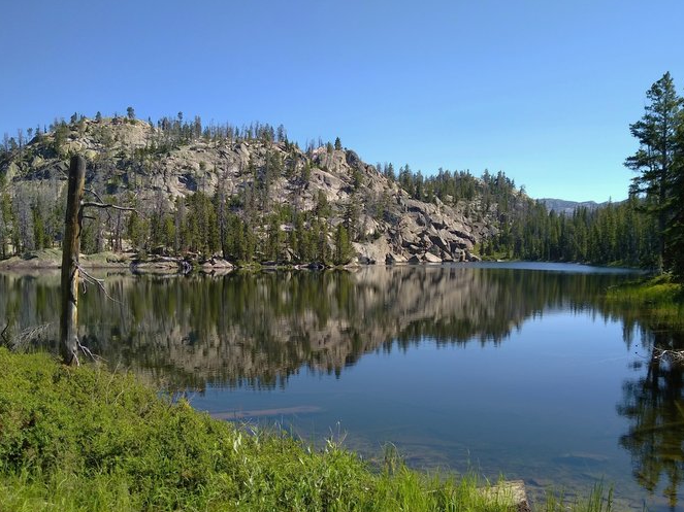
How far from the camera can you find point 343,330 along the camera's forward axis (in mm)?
34427

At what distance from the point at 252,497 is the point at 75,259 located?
384 inches

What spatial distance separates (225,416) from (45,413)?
29.7 feet

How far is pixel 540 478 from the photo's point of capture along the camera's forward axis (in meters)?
11.1

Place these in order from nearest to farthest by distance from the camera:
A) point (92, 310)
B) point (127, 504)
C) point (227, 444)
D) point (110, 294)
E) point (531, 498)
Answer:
point (127, 504)
point (227, 444)
point (531, 498)
point (92, 310)
point (110, 294)

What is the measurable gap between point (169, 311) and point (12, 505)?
126 ft

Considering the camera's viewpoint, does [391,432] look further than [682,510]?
Yes

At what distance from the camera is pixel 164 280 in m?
79.3

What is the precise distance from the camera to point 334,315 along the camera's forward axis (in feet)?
136

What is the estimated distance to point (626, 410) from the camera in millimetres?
15613

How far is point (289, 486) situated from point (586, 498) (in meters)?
6.60

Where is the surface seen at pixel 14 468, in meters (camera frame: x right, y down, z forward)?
(-4.56, 2.97, 7.17)

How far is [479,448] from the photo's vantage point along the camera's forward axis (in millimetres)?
13176

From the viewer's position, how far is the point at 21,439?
7.26m

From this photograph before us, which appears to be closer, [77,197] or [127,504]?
[127,504]

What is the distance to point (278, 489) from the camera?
7032 mm

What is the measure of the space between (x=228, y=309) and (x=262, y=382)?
24.1 m

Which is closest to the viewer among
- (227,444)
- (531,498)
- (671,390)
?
(227,444)

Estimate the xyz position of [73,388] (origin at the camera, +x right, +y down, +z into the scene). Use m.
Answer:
(-6.05, 3.01, 11.58)

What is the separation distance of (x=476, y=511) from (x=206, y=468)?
419cm

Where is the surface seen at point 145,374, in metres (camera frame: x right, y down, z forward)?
(-8.40, 5.10, 21.90)

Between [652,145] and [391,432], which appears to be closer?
[391,432]

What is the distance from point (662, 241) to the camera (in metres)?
46.7
